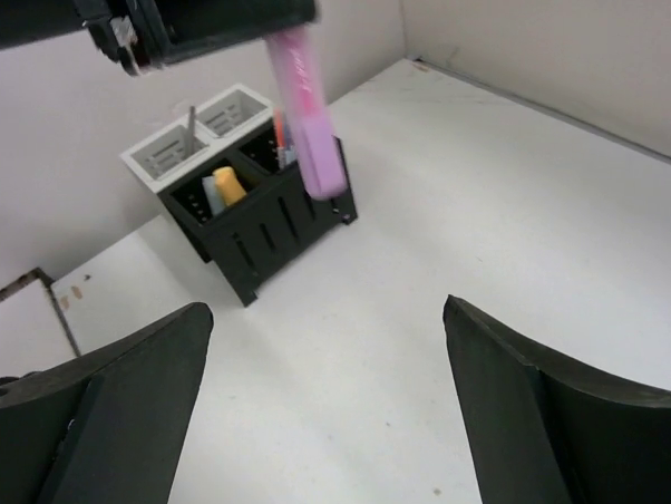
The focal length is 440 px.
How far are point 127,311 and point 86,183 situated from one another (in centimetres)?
19.9

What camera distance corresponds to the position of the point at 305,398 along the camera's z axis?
446 millimetres

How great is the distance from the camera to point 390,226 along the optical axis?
0.565m

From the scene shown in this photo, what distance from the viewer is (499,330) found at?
109mm

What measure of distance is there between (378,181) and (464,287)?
0.210 metres

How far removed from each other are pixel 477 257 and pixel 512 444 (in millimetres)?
442

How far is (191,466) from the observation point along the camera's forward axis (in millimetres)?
426

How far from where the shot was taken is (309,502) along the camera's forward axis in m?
0.386

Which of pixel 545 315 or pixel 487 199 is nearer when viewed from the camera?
pixel 545 315

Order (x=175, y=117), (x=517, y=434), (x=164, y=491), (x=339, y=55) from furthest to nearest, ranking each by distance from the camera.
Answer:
(x=339, y=55) > (x=175, y=117) > (x=164, y=491) > (x=517, y=434)

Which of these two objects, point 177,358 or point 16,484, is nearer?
point 16,484

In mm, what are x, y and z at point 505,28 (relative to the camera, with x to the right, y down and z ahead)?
(255, -336, 652)

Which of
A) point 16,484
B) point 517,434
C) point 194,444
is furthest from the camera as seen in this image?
point 194,444

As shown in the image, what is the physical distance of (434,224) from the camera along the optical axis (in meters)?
0.554

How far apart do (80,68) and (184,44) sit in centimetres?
45.4

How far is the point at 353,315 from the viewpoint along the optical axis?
19.53 inches

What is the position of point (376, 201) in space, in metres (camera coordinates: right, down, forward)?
(0.055, -0.069, 0.599)

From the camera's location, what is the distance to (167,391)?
0.113m

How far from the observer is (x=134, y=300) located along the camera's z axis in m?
0.572

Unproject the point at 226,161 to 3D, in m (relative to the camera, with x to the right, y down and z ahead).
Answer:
(-0.126, -0.105, 0.513)

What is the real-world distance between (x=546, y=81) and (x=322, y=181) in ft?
1.826

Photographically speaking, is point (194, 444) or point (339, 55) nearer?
point (194, 444)

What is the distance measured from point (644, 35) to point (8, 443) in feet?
2.195
